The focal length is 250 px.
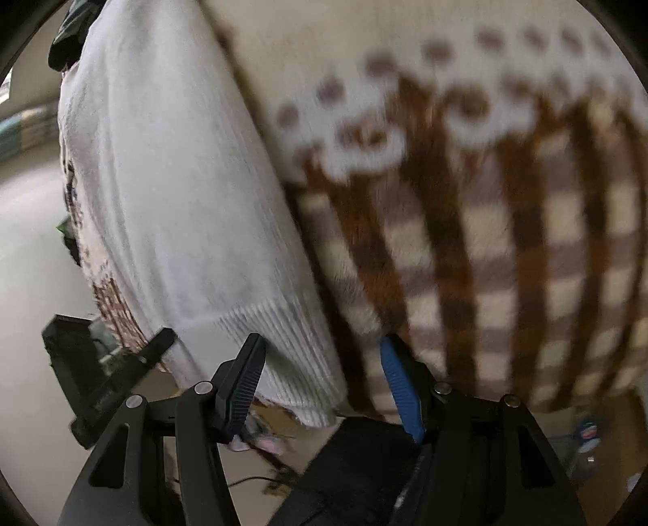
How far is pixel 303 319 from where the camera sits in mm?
110

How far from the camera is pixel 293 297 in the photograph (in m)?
0.11
